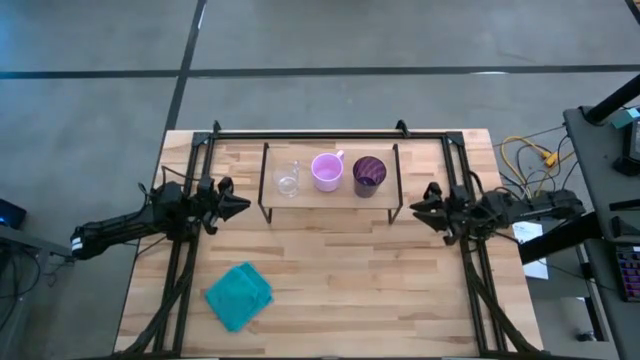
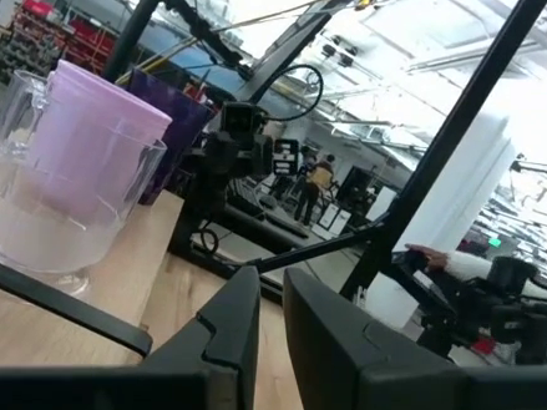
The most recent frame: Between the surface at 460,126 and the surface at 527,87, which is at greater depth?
surface at 527,87
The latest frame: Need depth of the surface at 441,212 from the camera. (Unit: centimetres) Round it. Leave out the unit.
404
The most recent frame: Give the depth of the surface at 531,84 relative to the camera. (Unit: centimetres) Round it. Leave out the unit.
409
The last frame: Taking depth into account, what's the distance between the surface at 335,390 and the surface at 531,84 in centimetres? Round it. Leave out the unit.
484
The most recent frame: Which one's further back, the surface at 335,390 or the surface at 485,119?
surface at 485,119
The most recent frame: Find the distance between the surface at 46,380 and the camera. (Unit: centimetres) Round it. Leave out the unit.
3
